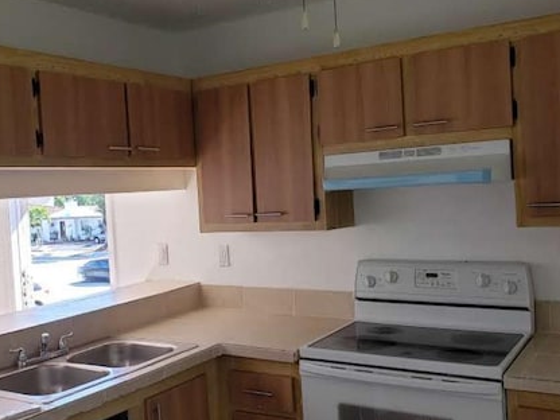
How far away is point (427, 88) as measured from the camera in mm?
2626

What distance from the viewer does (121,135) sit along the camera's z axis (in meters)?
2.83

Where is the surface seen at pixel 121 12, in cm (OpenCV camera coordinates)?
(-80, -100, 322)

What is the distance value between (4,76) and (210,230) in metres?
1.26

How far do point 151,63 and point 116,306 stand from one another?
4.56ft

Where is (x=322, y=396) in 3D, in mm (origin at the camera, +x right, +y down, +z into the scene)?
(169, 748, 2580)

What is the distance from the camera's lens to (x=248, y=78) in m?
3.03

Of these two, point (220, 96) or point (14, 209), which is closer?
point (220, 96)

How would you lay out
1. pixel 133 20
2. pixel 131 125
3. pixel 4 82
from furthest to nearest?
pixel 133 20 → pixel 131 125 → pixel 4 82

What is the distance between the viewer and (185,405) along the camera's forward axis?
2609 millimetres

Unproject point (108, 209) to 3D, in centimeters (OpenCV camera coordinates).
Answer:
(-101, 0, 374)

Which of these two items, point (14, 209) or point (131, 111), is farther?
point (14, 209)

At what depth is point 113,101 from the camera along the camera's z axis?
2.80 m

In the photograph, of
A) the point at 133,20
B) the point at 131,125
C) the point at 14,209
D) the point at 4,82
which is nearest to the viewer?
the point at 4,82

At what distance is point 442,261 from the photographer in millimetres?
2929

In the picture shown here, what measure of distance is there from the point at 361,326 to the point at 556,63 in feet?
4.49

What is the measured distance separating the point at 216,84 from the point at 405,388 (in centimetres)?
166

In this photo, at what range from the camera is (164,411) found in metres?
2.50

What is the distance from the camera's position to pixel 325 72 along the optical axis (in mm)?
2845

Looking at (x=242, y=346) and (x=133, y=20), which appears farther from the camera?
(x=133, y=20)

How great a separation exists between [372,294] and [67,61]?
5.61 feet

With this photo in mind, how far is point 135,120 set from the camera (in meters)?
2.90

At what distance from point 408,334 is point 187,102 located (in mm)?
1531
